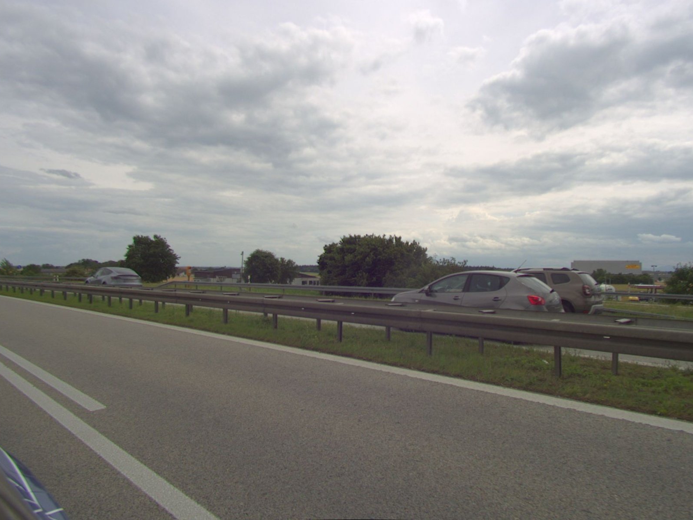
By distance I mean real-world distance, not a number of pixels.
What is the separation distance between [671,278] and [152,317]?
46696mm

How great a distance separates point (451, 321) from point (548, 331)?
4.41ft

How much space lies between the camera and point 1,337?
9.53m

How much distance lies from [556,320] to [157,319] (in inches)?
396

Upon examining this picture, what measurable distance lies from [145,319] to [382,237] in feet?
94.3

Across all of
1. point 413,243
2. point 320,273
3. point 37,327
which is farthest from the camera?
point 320,273

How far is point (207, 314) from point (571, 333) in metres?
10.5

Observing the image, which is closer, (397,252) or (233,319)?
(233,319)

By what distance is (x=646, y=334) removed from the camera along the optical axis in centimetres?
454

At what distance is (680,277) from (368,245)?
1203 inches

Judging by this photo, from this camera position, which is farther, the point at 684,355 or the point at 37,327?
the point at 37,327

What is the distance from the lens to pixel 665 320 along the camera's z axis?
5.71 meters

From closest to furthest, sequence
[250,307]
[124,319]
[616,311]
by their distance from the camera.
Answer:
[616,311], [250,307], [124,319]

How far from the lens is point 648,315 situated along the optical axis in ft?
22.1

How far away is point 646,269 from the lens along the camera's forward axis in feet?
34.7

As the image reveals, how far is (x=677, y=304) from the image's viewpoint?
6.52 m

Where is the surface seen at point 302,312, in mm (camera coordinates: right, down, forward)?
(-843, 977, 8315)

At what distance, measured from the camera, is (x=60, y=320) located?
497 inches

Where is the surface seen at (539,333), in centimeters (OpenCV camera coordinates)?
(245, 90, 540)

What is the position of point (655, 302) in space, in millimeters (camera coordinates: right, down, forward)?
(4849, 651, 6620)

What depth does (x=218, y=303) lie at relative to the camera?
10.5 meters

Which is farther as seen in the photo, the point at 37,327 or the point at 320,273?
the point at 320,273

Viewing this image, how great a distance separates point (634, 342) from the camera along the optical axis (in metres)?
4.66
